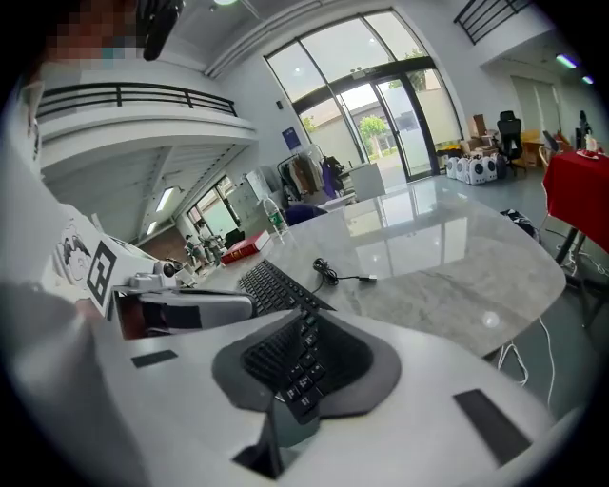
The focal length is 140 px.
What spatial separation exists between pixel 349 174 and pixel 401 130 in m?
1.512

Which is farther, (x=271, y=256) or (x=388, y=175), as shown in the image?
(x=388, y=175)

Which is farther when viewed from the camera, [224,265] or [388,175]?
[388,175]

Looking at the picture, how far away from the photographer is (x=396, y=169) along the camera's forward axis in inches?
104.96

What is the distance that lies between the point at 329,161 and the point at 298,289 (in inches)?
108.13

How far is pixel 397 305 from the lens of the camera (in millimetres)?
176

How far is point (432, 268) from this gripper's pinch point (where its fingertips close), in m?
0.236

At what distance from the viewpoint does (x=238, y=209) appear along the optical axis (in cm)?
339.3

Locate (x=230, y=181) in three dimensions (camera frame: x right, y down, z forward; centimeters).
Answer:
(-206.5, -150.5, 347.4)

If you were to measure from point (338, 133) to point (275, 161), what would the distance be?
1.511m

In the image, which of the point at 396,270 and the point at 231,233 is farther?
the point at 231,233

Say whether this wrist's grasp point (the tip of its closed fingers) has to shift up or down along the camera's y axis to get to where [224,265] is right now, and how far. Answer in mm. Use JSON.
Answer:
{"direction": "down", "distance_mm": 108}

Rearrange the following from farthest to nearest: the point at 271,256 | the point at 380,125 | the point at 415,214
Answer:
the point at 380,125
the point at 271,256
the point at 415,214

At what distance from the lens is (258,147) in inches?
115.08

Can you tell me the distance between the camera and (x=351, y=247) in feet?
1.188

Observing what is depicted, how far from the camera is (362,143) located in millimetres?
2625

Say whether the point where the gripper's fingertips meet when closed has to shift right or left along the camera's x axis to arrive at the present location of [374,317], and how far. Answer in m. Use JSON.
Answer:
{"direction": "right", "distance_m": 0.102}

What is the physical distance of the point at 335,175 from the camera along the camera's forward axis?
2.579 metres

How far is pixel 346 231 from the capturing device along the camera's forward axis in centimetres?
45.5

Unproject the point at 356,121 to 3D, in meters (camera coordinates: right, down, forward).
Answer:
(1.029, -2.429, 2.449)

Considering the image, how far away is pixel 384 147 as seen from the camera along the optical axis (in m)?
2.536

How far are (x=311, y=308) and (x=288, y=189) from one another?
2.971 meters

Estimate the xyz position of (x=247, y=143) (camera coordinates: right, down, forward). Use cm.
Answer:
(-133.7, -211.3, 276.8)

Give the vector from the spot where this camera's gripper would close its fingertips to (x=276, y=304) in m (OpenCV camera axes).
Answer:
(-0.051, 0.076, 0.148)

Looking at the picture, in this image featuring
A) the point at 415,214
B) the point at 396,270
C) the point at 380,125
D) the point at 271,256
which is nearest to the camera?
the point at 396,270

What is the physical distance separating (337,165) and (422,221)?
2.575 meters

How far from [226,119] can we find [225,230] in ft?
10.813
